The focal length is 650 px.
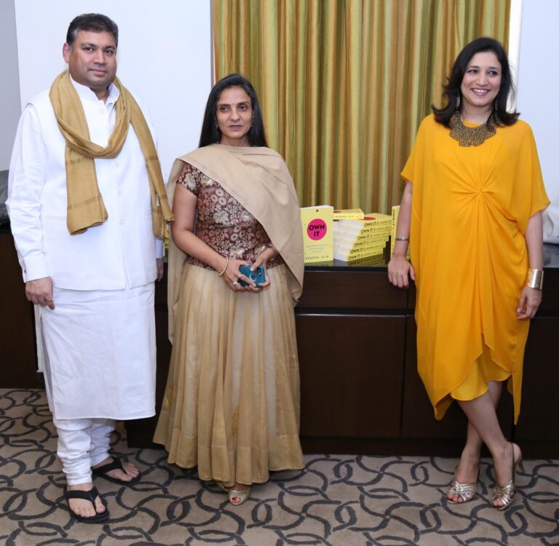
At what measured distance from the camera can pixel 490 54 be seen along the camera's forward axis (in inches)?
83.5

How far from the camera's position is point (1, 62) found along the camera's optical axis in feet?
12.5

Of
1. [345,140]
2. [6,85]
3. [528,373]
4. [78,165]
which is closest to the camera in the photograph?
[78,165]

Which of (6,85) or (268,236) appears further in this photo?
(6,85)

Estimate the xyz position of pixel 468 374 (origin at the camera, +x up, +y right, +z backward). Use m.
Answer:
(-0.36, 0.66, -2.29)

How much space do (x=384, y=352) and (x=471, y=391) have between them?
42cm

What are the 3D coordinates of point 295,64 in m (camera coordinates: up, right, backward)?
(0.96, 0.07, -2.99)

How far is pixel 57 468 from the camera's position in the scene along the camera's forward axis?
263 centimetres

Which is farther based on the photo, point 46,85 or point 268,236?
point 46,85

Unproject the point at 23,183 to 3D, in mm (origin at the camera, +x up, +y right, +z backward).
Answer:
(285, -810, -2064)

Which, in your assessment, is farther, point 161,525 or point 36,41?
point 36,41

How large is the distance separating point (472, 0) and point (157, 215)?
1.74 meters

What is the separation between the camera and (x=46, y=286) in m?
2.12

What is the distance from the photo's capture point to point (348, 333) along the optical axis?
2.61 m

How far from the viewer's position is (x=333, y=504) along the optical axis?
7.80 feet

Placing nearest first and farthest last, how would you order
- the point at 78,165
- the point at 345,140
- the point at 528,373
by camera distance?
the point at 78,165 < the point at 528,373 < the point at 345,140

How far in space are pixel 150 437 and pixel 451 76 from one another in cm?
188

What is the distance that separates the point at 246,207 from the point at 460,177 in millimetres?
726

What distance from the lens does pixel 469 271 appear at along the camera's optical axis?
2221 mm

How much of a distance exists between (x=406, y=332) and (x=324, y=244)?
478 mm

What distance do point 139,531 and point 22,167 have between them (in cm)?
127

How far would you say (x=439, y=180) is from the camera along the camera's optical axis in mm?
2223

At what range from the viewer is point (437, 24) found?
2.92 meters
